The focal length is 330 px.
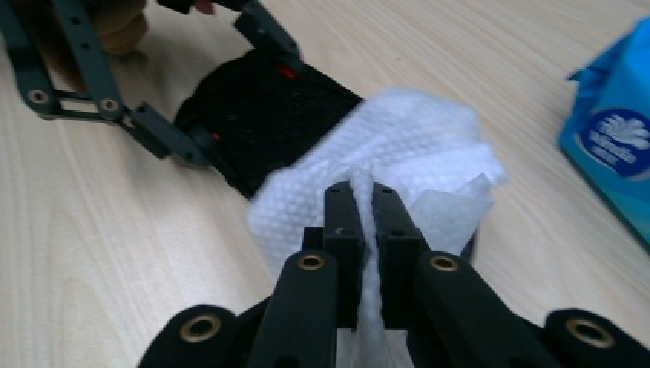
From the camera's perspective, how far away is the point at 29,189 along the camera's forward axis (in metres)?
0.165

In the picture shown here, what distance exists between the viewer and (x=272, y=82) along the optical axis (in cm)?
17.0

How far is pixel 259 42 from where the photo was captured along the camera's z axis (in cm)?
18.4

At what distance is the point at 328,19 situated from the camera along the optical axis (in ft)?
0.815

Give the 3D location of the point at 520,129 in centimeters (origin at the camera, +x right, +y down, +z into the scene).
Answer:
(11.1, -3.1, 18.8)

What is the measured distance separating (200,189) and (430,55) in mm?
171

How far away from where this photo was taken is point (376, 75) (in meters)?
0.213

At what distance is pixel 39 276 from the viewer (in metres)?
0.141

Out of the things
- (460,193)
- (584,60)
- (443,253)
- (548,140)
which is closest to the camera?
(443,253)

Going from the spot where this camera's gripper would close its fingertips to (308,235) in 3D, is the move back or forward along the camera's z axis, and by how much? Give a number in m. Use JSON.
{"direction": "back", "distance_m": 0.024}

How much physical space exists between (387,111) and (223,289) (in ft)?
0.322

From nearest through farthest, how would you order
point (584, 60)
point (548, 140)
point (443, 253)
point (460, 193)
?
point (443, 253) < point (460, 193) < point (548, 140) < point (584, 60)

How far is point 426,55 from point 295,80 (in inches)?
4.18

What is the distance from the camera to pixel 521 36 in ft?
0.782

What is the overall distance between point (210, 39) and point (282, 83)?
102 millimetres

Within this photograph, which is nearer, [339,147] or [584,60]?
[339,147]

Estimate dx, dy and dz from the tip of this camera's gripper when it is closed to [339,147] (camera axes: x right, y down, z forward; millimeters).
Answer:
(-3, -20, 9)

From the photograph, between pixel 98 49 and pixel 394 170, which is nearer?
pixel 394 170

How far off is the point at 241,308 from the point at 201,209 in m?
0.053

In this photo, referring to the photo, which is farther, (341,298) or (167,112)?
(167,112)

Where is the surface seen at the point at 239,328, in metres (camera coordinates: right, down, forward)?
(-0.014, 0.025, 0.057)

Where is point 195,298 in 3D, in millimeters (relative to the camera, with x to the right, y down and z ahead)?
(-53, 47, 137)

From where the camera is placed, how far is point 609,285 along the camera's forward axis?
0.140m

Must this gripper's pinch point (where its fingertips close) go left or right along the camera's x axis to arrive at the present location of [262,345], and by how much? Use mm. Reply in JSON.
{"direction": "left", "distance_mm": 18}

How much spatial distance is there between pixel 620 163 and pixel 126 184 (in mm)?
231

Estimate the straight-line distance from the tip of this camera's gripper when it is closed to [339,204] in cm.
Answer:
2.5

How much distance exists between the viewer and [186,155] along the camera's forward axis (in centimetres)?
15.1
